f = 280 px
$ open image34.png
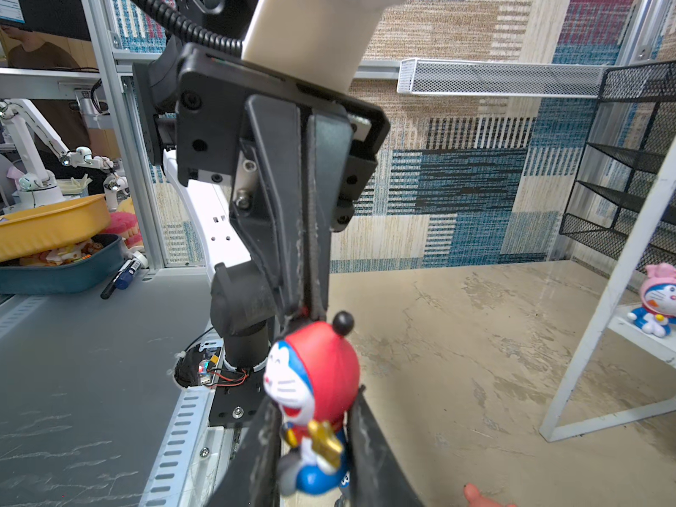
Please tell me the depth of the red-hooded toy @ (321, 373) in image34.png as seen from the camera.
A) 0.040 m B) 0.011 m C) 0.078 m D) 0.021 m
C
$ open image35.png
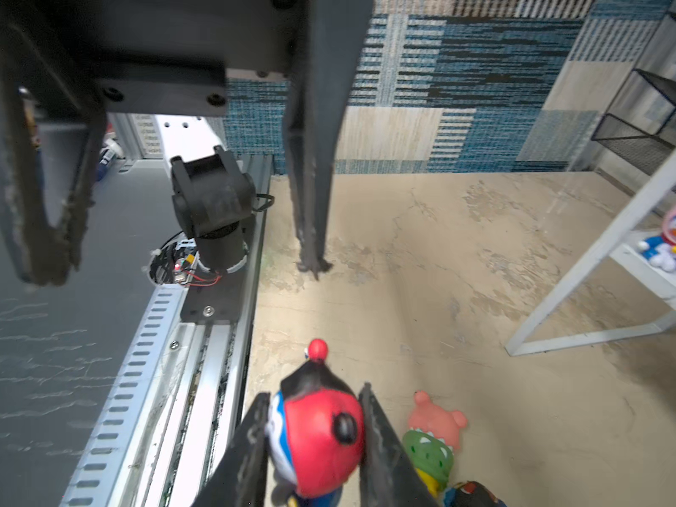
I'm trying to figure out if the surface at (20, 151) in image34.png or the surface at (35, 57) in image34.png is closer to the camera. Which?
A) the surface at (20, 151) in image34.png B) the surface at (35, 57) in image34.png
B
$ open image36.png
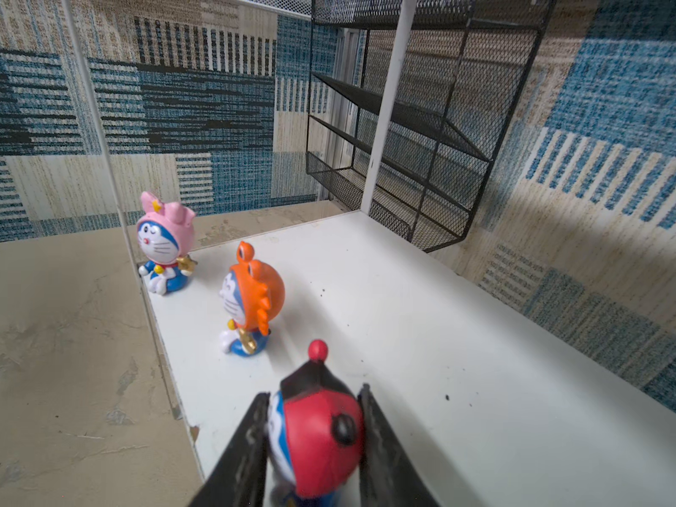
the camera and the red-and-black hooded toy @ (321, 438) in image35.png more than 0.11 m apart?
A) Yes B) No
B
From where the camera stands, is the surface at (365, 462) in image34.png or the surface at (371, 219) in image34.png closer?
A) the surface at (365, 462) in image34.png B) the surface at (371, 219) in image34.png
A
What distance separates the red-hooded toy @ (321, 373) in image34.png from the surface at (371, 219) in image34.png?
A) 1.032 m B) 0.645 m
B
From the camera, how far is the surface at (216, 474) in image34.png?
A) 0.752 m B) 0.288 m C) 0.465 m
B
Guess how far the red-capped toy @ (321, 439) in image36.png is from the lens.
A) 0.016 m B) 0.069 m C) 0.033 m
B
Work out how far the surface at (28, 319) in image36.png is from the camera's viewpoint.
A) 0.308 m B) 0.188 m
A
